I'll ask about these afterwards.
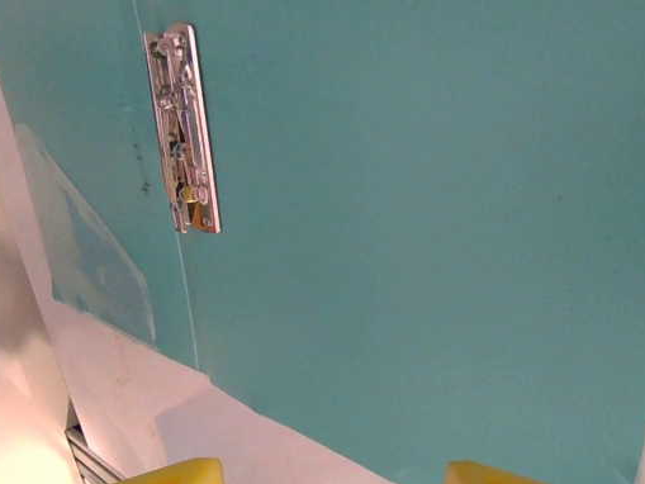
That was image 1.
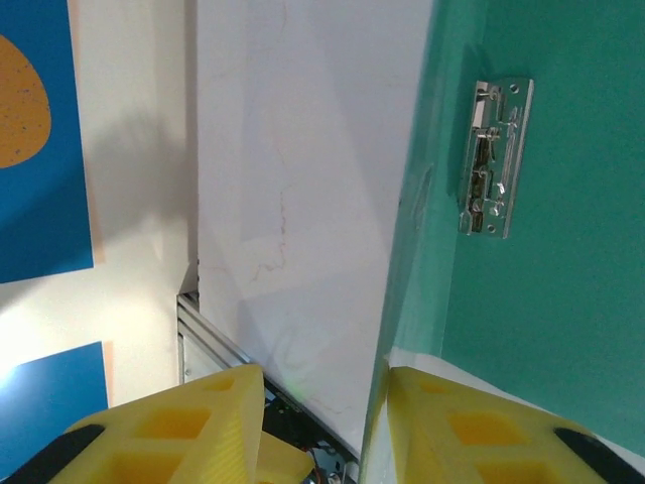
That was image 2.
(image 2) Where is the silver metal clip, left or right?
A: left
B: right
B: right
